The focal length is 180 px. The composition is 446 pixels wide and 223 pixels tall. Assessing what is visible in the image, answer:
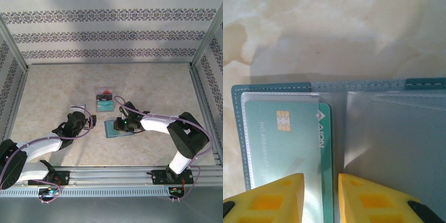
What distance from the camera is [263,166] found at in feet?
0.368

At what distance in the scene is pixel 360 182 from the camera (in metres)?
0.080

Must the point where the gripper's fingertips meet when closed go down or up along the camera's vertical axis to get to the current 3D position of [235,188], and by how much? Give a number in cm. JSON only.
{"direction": "down", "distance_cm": 2.5}

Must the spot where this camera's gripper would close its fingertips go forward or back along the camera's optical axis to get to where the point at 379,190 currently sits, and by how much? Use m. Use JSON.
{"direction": "back", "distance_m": 0.020}

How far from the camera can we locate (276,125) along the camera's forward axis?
0.102 meters

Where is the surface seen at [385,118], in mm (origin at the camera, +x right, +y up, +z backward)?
(23, -3, -84)

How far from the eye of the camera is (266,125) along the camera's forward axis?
105mm

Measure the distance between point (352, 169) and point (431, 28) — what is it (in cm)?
7.1

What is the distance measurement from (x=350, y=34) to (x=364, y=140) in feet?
0.164

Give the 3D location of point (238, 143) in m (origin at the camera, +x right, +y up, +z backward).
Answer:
(-0.071, -0.024, -0.129)

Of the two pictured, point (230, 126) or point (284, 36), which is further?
point (230, 126)

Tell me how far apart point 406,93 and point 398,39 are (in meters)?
0.023

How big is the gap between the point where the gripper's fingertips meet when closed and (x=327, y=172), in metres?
0.006

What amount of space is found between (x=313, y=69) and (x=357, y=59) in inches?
0.93

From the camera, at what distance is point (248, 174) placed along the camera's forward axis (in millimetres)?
122

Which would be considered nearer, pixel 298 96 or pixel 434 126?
pixel 434 126

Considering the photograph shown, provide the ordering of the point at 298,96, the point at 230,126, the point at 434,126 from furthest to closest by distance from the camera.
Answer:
the point at 230,126 → the point at 298,96 → the point at 434,126

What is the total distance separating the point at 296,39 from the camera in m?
0.097

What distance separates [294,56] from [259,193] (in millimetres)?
70

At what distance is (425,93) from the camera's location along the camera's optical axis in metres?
0.075

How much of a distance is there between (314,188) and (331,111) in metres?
0.045

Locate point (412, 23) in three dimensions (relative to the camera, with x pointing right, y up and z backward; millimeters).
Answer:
(31, 35, -75)

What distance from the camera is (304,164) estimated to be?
0.100m

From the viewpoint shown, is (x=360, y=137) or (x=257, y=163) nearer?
(x=360, y=137)

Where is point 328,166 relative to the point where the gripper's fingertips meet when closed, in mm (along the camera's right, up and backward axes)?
(3, 8, -2)

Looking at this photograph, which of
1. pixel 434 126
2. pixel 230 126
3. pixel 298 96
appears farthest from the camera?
pixel 230 126

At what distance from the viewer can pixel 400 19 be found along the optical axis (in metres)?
0.076
